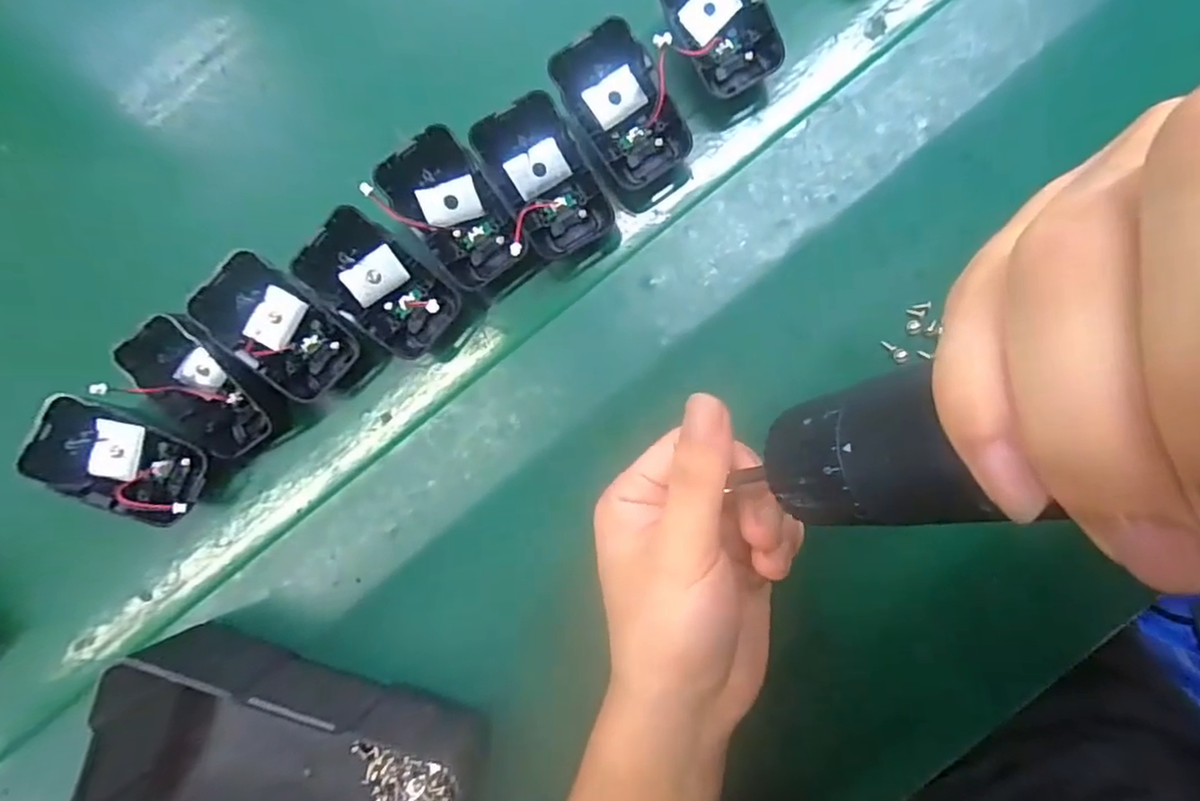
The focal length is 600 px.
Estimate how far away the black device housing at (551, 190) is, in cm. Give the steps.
Edge pixels: (502, 110), (586, 259)
True span ≈ 8.3 cm
Span in pixels = √((586 - 502)² + (259 - 110)²) = 171 px
Depth = focal length · true span / span in pixels = 600 · 8.3 / 171 = 29.1 cm
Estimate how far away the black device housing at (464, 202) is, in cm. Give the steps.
Edge pixels: (399, 150), (520, 283)
True span ≈ 8.8 cm
Span in pixels = √((520 - 399)² + (283 - 150)²) = 180 px
Depth = focal length · true span / span in pixels = 600 · 8.8 / 180 = 29.3 cm
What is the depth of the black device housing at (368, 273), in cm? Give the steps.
Edge pixels: (322, 226), (457, 339)
True span ≈ 8.5 cm
Span in pixels = √((457 - 322)² + (339 - 226)²) = 176 px
Depth = focal length · true span / span in pixels = 600 · 8.5 / 176 = 29.0 cm
